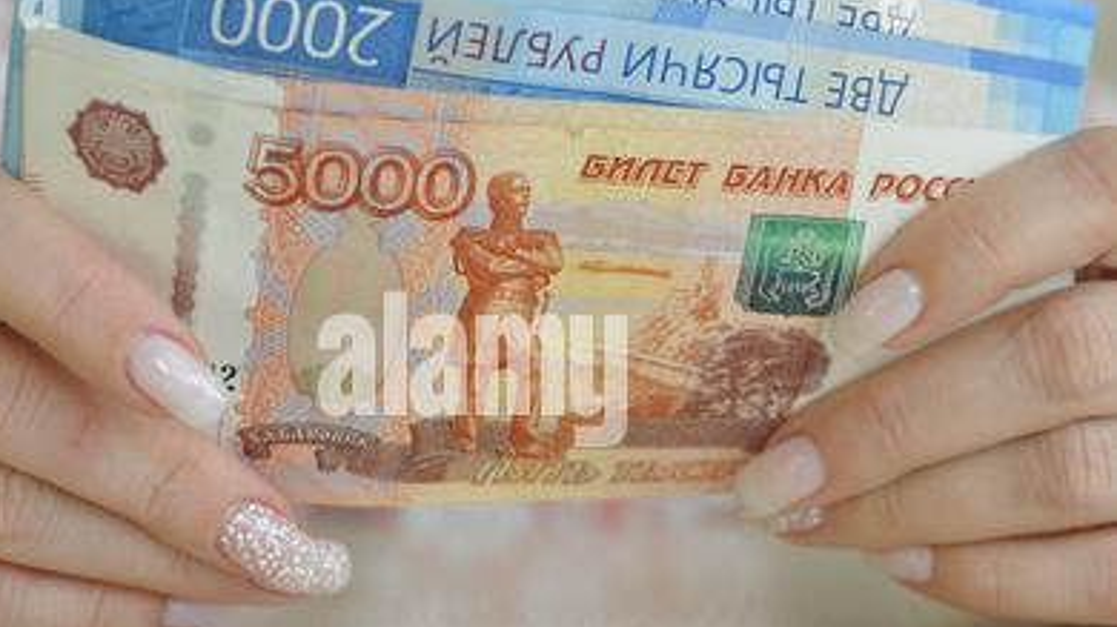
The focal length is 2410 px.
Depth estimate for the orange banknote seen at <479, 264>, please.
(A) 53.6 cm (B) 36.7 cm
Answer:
B
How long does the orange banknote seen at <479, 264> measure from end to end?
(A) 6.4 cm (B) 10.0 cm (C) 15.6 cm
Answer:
C
